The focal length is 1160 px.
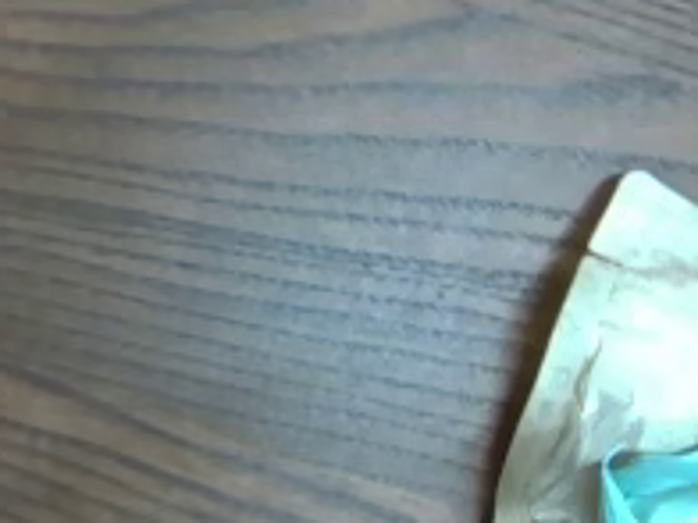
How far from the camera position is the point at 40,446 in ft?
0.910

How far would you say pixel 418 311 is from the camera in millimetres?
295

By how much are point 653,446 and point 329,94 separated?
0.367ft

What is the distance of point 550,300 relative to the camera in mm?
301

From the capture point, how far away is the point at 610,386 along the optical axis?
0.277m

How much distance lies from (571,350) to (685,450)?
0.032m

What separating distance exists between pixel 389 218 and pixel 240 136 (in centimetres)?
4.2

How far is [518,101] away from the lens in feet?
0.992

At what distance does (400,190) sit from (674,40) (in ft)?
0.256

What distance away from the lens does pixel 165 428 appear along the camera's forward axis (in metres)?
0.283

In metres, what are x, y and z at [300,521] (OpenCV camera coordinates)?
(-0.013, 0.065, 0.288)

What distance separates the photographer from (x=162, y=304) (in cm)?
28.4

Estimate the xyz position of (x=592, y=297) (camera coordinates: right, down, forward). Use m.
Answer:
(0.055, 0.009, 0.283)

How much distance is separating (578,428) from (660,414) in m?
0.018

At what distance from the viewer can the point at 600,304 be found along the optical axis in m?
0.283

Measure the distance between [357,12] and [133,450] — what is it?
0.122 metres

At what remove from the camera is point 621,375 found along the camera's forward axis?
27.8 cm

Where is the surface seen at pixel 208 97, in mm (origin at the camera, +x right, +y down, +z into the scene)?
(-36, -41, 289)
